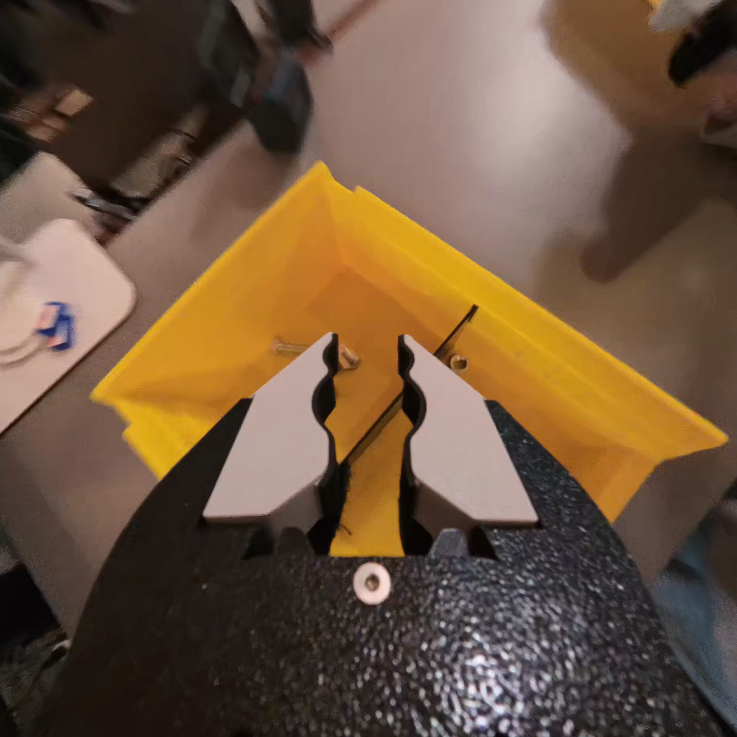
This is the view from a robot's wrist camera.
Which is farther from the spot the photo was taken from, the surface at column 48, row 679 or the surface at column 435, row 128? surface at column 48, row 679
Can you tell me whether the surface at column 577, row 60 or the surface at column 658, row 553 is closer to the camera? surface at column 658, row 553
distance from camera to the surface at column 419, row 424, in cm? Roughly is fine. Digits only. 9
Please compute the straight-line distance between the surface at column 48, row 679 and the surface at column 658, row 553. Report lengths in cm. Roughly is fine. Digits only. 144
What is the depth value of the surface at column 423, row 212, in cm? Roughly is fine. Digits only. 31
